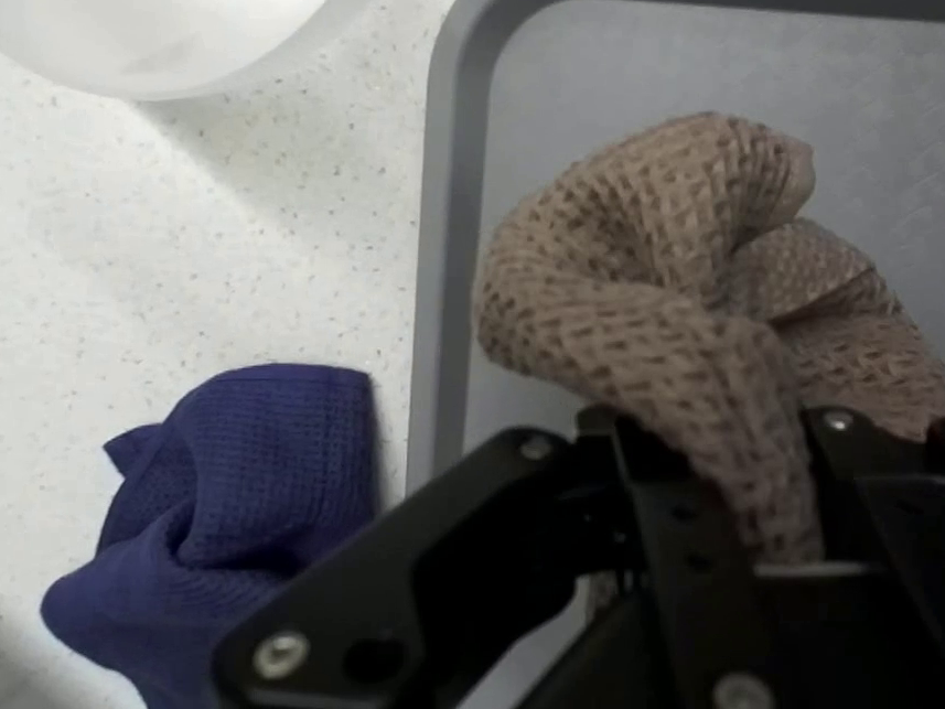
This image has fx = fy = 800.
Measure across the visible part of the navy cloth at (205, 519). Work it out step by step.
Physical size ≈ 17.1 cm
Endpoints: (88, 656), (337, 368)
Apparent size = √((337 − 88)² + (656 − 368)²) = 381 px
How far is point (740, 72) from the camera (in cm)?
28.9
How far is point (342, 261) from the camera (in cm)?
34.9
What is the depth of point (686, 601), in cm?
8.1
